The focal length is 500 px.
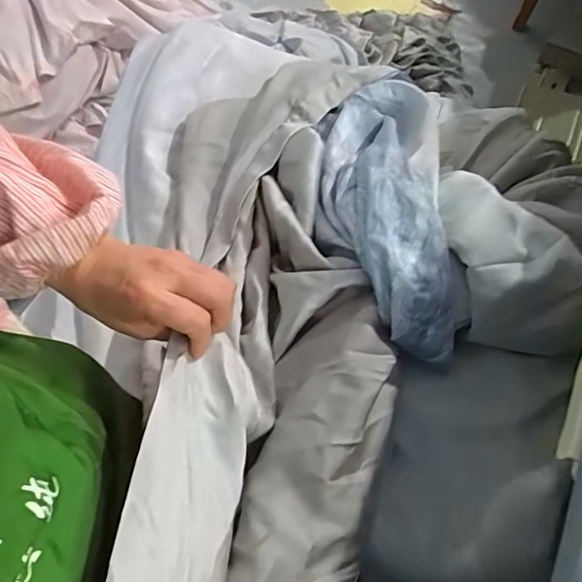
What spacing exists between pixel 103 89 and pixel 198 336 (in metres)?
1.139

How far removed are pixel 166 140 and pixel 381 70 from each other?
0.915 feet

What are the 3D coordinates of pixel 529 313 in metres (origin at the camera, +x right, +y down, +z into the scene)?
(0.195, 0.018, 0.411)

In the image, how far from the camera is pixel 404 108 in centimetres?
58.0

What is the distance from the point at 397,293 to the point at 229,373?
0.143 meters

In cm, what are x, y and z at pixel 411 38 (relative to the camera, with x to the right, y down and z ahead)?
(34.6, -72.4, 144.3)

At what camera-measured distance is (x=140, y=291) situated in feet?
1.041

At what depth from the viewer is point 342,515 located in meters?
0.357

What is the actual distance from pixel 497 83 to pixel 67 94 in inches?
50.35

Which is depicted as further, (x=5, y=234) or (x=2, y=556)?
(x=5, y=234)

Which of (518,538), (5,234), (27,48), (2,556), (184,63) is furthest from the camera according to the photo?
(27,48)

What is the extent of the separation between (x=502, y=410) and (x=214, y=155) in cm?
39.4

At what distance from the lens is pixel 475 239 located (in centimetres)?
38.2

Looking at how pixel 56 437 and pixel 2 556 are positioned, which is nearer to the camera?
pixel 2 556

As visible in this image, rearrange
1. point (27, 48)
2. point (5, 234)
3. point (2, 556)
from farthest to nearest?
point (27, 48), point (5, 234), point (2, 556)

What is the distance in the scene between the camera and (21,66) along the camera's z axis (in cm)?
114.0

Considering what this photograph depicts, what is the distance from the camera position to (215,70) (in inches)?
28.96

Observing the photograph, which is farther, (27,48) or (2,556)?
(27,48)

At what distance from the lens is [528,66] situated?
1.526 metres

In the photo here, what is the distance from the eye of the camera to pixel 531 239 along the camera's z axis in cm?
42.7

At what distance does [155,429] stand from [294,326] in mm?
160

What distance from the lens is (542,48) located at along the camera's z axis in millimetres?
1458

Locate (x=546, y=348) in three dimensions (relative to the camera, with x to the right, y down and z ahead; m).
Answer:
(0.218, 0.049, 0.430)
